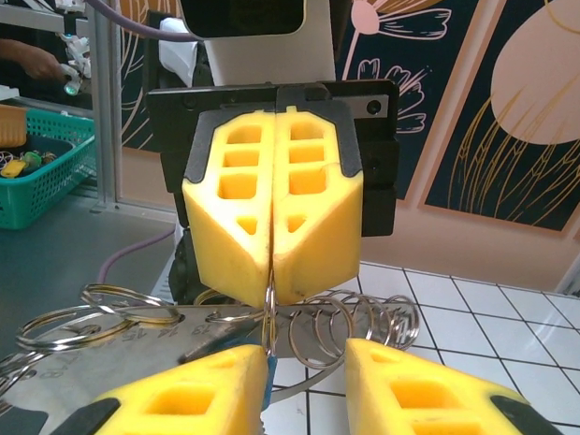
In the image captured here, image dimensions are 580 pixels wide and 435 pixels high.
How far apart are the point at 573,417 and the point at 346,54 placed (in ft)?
2.05

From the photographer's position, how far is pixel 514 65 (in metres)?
0.63

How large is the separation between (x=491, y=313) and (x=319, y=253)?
67.1 cm

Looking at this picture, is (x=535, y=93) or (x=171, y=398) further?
(x=535, y=93)

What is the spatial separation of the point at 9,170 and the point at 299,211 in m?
0.64

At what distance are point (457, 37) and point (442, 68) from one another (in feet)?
0.17

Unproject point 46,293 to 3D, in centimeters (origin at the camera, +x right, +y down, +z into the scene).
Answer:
(-32.7, 10.2, 49.2)

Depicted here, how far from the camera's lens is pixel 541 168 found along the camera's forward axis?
70.7 centimetres

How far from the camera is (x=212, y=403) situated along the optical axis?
0.06 m

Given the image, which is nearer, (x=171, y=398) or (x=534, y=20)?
(x=171, y=398)

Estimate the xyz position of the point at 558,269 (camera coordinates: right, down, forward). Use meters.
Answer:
(0.602, 0.117, 0.810)

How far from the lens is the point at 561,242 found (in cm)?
77.9

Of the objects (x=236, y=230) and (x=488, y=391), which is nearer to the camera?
(x=488, y=391)

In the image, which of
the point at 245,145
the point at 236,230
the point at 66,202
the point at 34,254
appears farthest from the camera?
the point at 66,202

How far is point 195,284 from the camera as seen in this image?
39.0 centimetres

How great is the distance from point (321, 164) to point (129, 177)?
2.271 feet

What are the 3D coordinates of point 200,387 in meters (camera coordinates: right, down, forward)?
(-0.017, 0.033, 0.070)

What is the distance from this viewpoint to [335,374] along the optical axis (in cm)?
46.3

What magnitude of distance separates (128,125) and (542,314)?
836mm

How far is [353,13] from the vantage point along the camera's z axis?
1.951 ft

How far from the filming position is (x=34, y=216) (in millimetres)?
612

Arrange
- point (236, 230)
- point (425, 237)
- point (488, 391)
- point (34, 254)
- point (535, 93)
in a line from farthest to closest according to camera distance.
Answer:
point (425, 237) → point (535, 93) → point (34, 254) → point (236, 230) → point (488, 391)

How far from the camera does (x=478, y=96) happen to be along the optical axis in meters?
0.65
